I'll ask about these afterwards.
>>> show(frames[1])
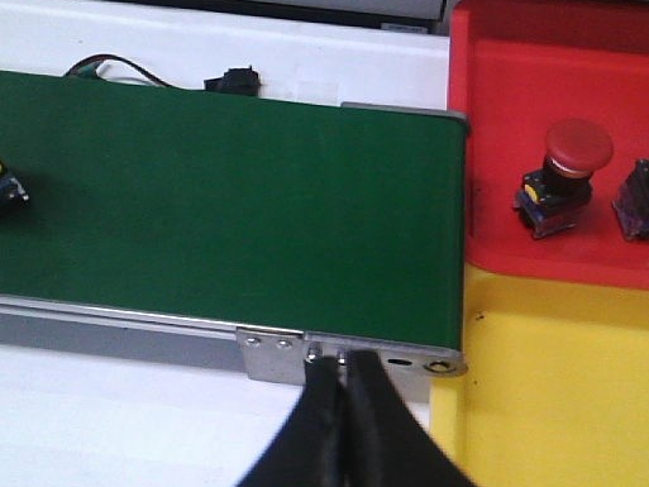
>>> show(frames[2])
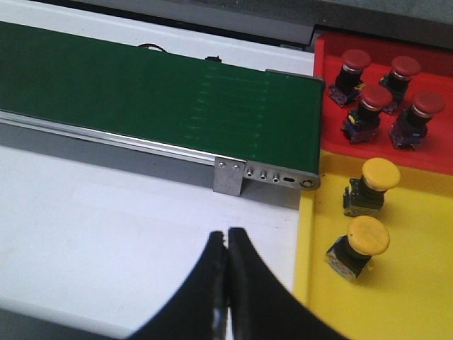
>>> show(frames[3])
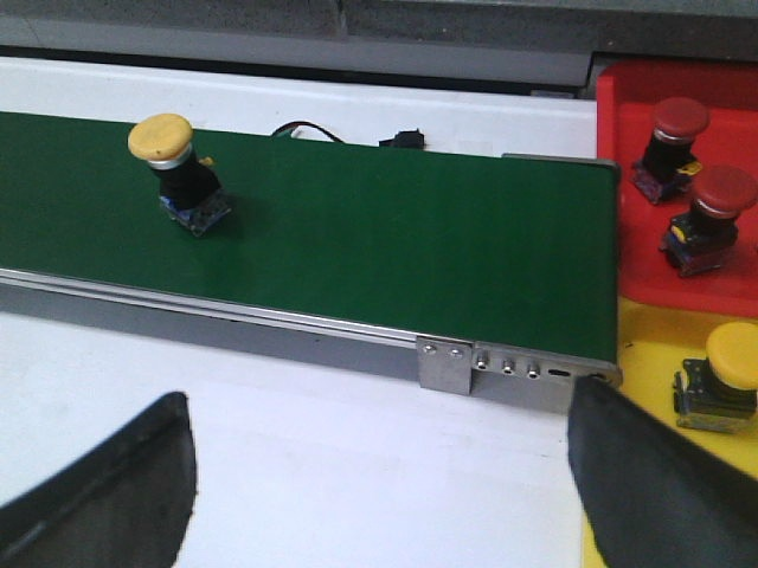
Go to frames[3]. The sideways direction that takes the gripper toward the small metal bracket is right.
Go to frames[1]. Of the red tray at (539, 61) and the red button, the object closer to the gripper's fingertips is the red button.
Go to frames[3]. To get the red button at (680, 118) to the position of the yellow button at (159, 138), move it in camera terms 335 mm left, 29 mm down and 66 mm back.
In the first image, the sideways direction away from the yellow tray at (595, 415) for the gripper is left.
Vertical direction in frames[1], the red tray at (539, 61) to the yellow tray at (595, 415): down.
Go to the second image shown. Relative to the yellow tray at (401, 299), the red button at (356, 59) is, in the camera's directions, 7 mm left, 277 mm up and 106 mm forward.
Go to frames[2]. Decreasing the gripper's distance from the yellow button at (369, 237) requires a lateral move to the right.
